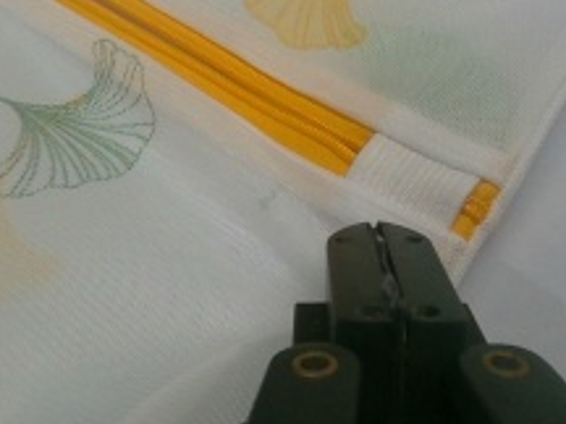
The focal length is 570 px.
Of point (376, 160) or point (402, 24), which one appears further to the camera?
point (402, 24)

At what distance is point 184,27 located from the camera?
0.147 meters

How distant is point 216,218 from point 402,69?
0.176 ft

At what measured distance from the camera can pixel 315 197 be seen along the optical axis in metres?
0.104

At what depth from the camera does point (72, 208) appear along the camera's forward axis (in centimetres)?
13.1

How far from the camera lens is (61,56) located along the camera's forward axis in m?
0.151

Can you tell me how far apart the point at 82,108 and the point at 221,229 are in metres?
0.050

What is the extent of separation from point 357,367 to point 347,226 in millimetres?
35

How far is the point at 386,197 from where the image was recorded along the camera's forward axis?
0.097 metres

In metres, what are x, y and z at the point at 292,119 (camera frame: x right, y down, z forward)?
(0.002, -0.021, 0.129)

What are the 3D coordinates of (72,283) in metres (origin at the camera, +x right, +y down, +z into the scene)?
(-0.044, 0.015, 0.123)

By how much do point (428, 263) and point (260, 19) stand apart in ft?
0.281

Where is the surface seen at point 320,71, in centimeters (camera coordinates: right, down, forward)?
(0.9, -3.2, 13.3)

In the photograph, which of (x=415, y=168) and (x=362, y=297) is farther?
(x=415, y=168)

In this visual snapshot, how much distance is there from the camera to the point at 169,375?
0.313ft

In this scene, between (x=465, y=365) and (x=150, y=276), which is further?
(x=150, y=276)

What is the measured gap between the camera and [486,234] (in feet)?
0.337

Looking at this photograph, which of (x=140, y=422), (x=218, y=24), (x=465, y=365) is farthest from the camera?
(x=218, y=24)

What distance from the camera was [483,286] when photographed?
103mm

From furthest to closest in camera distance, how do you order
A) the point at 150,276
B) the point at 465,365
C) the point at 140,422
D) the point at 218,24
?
the point at 218,24
the point at 150,276
the point at 140,422
the point at 465,365

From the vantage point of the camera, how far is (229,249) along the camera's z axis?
110mm

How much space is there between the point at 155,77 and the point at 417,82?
62mm

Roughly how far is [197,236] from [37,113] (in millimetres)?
55
